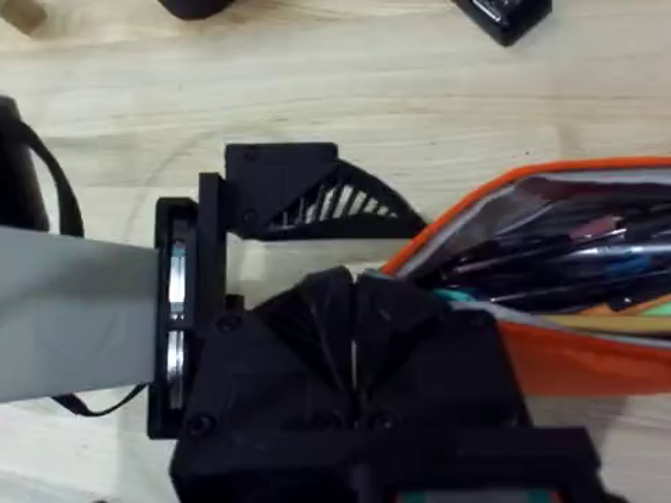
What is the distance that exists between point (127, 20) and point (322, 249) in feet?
0.98

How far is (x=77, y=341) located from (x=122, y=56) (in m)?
0.36

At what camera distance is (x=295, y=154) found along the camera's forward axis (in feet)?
0.78

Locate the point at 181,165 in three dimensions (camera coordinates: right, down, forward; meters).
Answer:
(-0.123, -0.069, 0.410)

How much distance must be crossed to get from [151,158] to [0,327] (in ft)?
0.92

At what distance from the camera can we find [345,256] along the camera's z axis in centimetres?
34.7

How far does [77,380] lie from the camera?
0.611 ft

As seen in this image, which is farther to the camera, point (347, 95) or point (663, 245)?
point (347, 95)

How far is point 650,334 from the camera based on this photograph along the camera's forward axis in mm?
249

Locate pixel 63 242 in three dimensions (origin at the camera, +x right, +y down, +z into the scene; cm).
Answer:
(-9.5, -0.3, 18.2)

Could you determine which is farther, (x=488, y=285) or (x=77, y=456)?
(x=77, y=456)

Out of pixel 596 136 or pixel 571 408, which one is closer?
pixel 571 408

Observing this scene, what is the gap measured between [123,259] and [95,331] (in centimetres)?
3.0

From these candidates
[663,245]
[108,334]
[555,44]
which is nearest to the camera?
[108,334]

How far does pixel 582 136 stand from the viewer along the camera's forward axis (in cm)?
31.5

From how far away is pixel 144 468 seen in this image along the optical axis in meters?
0.36

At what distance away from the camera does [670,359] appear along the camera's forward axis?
20.3 centimetres

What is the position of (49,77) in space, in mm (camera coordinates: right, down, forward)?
(-267, -163, 483)

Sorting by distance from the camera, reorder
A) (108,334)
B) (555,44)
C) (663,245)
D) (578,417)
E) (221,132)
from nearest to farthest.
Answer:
(108,334), (663,245), (578,417), (555,44), (221,132)

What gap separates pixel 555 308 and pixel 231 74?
0.996 ft

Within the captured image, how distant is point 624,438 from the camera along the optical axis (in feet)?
0.89

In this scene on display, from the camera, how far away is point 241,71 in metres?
0.41
